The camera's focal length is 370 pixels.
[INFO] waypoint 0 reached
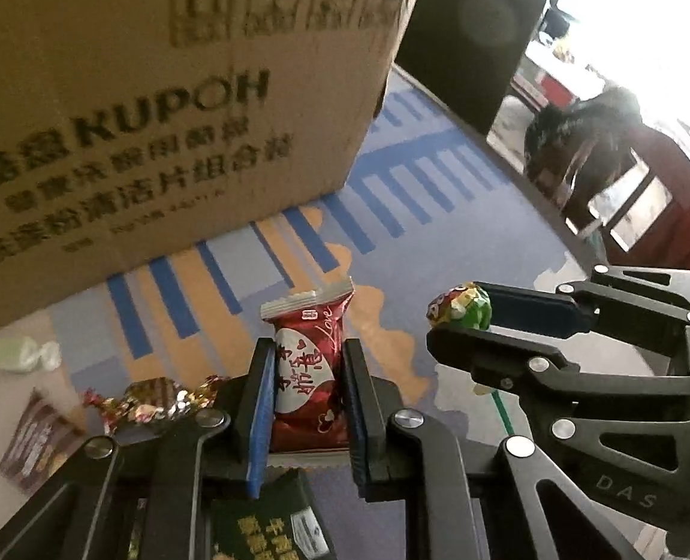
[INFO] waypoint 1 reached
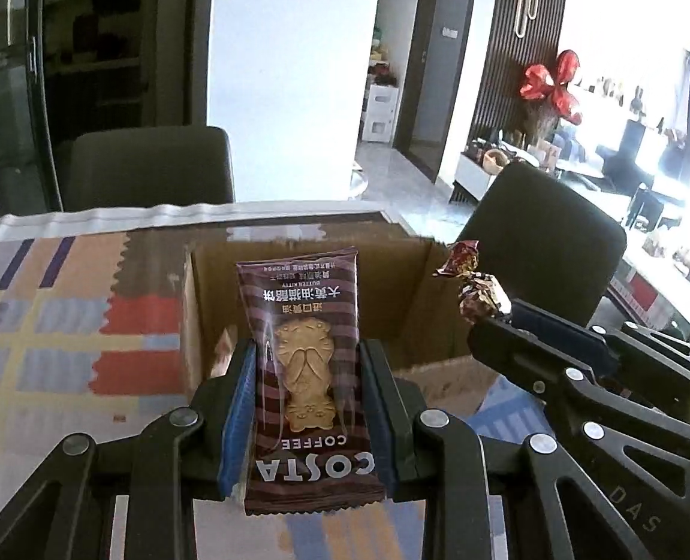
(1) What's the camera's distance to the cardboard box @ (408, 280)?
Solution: Close to 36.7 centimetres.
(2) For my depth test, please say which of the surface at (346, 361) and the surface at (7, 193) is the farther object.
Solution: The surface at (7, 193), it's more distant.
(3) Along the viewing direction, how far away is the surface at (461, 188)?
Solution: That's 257.1 centimetres.
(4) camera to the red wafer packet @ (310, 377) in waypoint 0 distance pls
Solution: 11.2 centimetres.
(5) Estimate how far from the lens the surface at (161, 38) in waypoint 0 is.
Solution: Estimated at 7.2 centimetres.
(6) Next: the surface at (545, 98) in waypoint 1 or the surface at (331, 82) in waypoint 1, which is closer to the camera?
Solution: It's the surface at (331, 82) in waypoint 1.
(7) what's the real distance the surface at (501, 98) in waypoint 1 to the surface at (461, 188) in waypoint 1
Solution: Best guess: 74.2 centimetres.
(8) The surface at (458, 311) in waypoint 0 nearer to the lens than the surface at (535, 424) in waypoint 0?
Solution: no
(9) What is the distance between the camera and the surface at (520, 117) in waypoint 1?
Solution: Depth: 233.3 centimetres.
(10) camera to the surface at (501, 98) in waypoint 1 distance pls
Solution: 221.2 centimetres or so.
